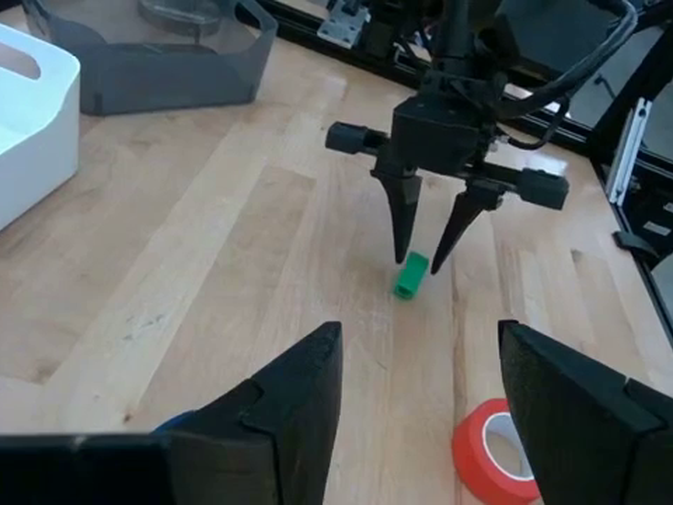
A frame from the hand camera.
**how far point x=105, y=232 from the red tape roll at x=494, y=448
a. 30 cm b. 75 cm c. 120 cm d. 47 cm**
a

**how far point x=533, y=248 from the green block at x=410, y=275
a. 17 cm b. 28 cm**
a

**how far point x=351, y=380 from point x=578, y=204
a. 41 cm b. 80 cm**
a

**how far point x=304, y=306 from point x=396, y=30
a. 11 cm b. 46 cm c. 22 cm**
b

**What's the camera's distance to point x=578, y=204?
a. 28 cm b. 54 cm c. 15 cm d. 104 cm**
b

